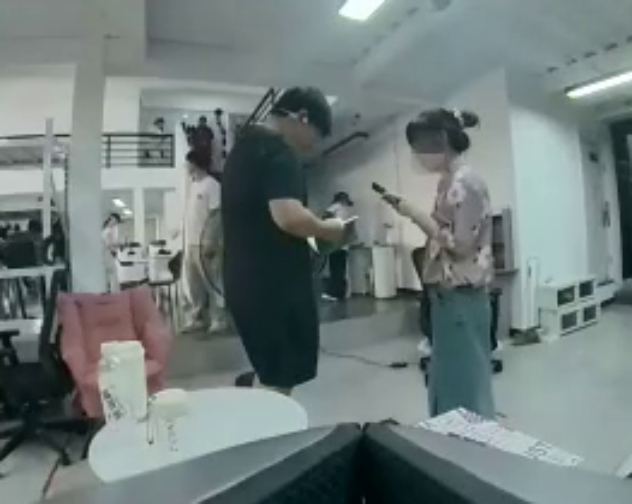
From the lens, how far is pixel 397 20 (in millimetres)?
2603

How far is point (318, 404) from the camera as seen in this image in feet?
8.027

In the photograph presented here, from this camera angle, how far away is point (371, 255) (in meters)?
4.809

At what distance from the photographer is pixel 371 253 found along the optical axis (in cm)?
480.7

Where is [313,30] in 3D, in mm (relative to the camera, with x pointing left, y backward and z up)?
(52, -2765, 1863)

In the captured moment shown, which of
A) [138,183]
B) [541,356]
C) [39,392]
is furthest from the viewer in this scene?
[138,183]

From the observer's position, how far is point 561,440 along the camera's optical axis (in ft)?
5.092

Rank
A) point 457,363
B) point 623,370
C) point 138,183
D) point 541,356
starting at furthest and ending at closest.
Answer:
1. point 138,183
2. point 541,356
3. point 623,370
4. point 457,363

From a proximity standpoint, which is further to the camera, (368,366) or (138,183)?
(138,183)

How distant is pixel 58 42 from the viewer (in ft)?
8.117

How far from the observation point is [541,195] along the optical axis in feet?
10.984

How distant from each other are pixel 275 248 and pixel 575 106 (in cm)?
448.2

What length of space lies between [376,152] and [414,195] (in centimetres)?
90.3

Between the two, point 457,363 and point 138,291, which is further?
point 138,291

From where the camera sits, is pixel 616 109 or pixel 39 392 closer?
pixel 39 392

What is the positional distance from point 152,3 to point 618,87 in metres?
4.642

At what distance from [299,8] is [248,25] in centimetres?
46.2

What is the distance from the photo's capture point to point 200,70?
116.47 inches

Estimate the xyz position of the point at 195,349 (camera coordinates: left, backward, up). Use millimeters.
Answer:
(1057, -3101, -850)

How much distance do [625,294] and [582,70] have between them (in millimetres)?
3089

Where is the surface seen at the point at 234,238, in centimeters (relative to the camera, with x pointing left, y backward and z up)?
(29.6, -131.1, 4.7)

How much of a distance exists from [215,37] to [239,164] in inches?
89.50

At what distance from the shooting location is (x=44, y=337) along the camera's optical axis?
1.713 meters
